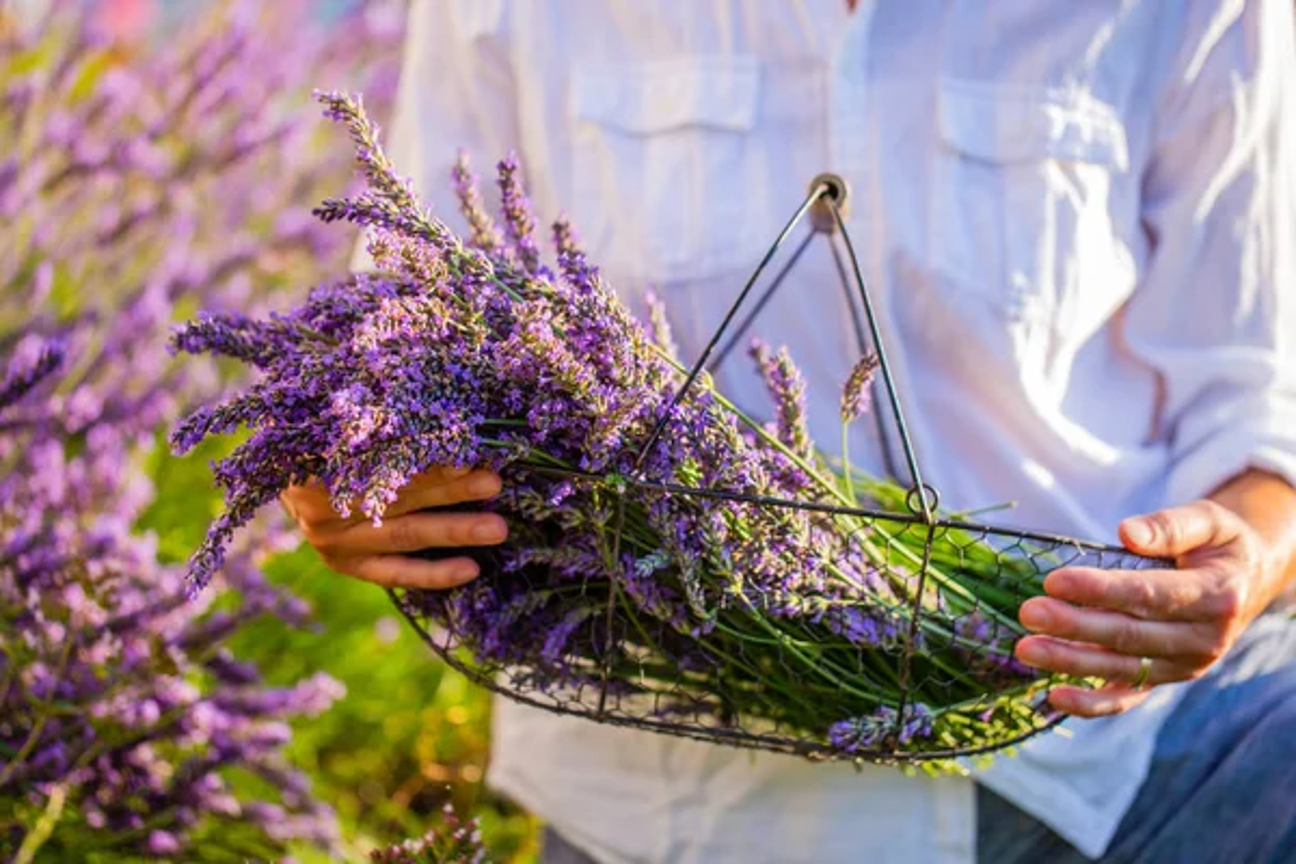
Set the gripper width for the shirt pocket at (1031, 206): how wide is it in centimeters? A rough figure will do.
12 centimetres.
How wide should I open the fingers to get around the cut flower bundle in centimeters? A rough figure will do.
20 centimetres.
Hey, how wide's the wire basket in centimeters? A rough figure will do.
37 centimetres.
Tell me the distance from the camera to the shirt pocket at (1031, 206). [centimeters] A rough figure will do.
117 centimetres.
